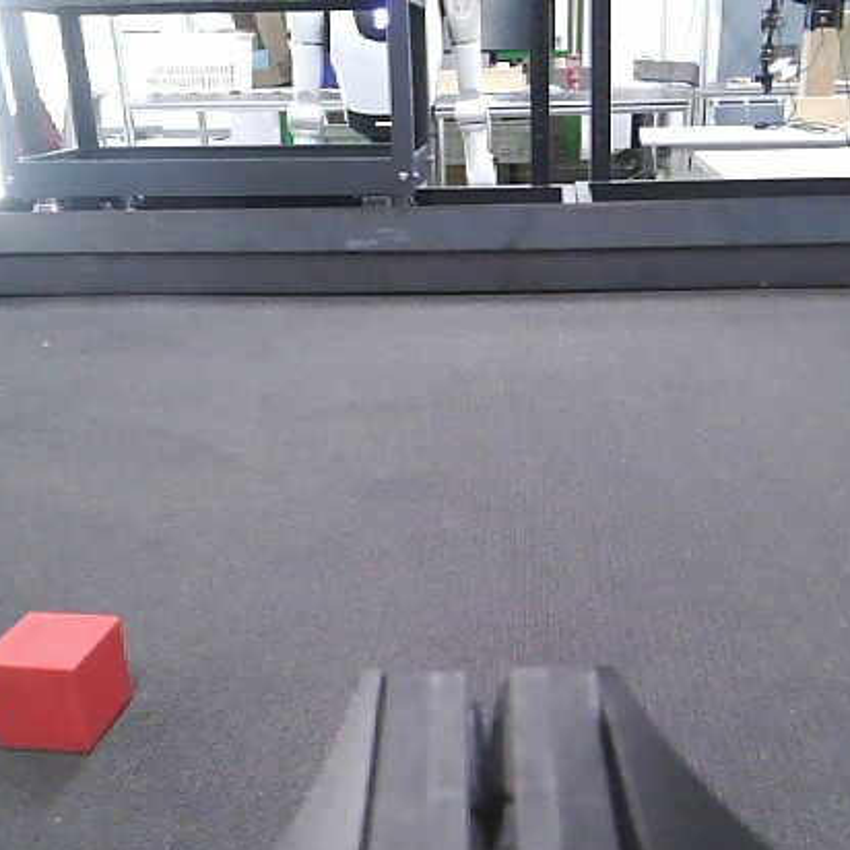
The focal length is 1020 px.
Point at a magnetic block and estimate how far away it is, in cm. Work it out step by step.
Location: (56, 685)
Edges: (53, 613), (53, 749)
Span in the image = 749 - 613 = 136 px
Physical span ~ 4.8 cm
Depth = focal length * physical span / span in the image = 1020 * 4.8 / 136 = 36.0 cm
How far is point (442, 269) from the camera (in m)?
0.971
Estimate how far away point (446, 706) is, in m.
0.104
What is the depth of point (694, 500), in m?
0.533
